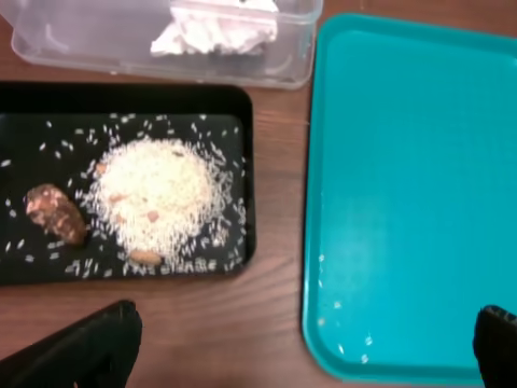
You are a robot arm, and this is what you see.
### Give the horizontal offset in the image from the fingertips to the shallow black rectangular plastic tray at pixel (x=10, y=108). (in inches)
left by 11.4 inches

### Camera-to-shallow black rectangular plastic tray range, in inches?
13.2 inches

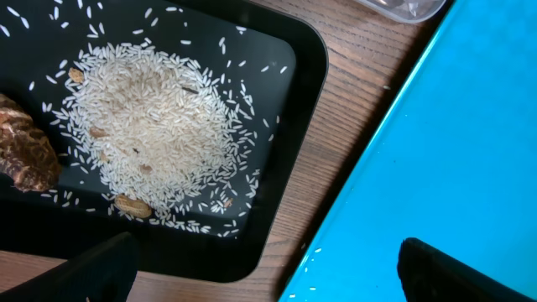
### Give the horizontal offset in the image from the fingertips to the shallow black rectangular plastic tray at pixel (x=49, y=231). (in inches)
left by 6.4 inches

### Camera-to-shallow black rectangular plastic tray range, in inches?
7.8 inches

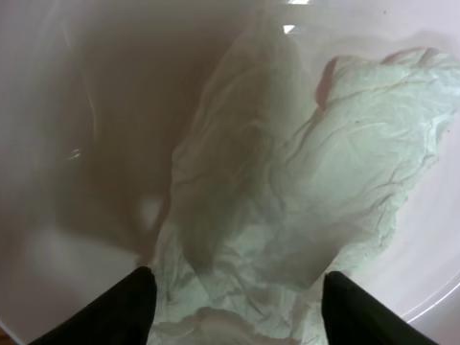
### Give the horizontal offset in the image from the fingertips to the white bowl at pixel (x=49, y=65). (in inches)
left by 1.8 inches

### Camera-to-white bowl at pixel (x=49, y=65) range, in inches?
3.0 inches

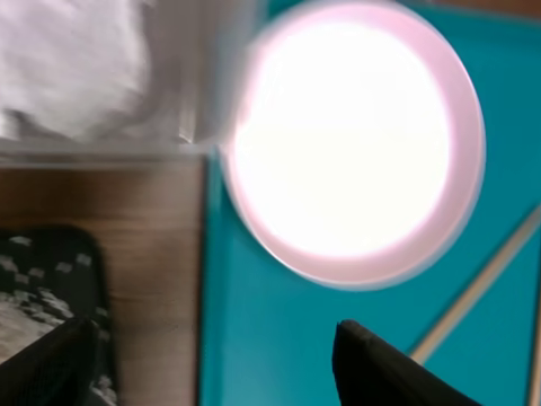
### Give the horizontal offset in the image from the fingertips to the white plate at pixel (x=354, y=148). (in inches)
right by 3.8 inches

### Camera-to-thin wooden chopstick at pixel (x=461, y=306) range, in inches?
11.2 inches

